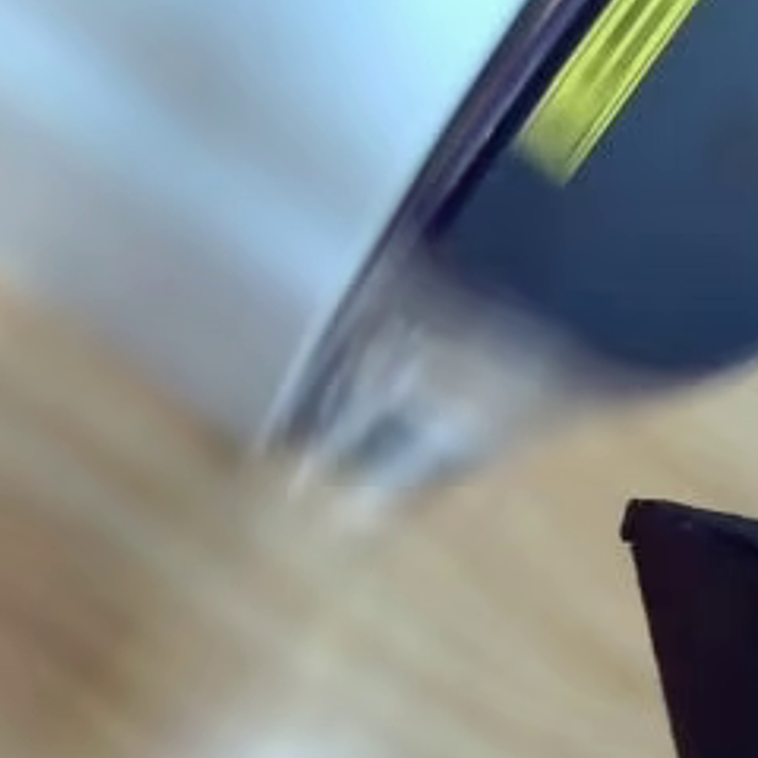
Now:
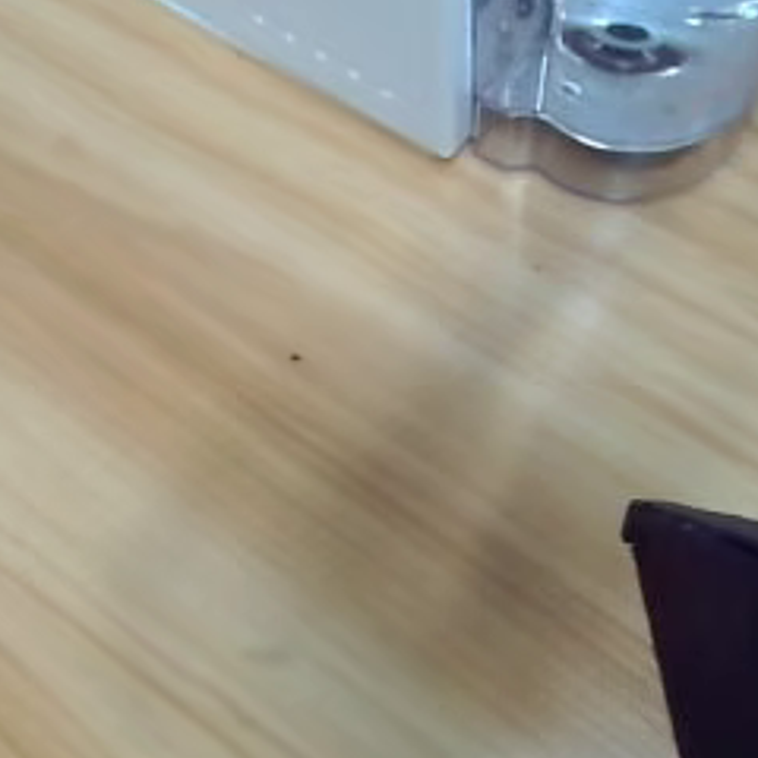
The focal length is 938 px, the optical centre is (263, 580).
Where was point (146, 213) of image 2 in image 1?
out of view
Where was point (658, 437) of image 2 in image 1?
[416, 704]
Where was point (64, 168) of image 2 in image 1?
out of view
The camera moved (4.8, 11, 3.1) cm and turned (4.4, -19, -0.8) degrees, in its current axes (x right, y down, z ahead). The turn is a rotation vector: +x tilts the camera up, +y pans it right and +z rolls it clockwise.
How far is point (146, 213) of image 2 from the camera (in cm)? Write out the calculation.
In image 1: out of view, so can't triangulate
Depth ≈ 30.6 cm
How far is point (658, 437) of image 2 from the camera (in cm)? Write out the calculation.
In image 1: (416, 704)
Lens distortion: small
Without the rotation = (416, 704) rotated by (-4.4, 19, 0.8) degrees = (770, 803)
Disparity in y = 803 - 437 = 366 px
Pixels from centre = 803 - 580 = 223 px
Depth = (focal length · move down - pixels from centre · move ahead) / disparity = (938 · 11 - 223 · 3.1) / 366 = (10318 - 691.3) / 366 = 9626.7 / 366 = 26.3 cm
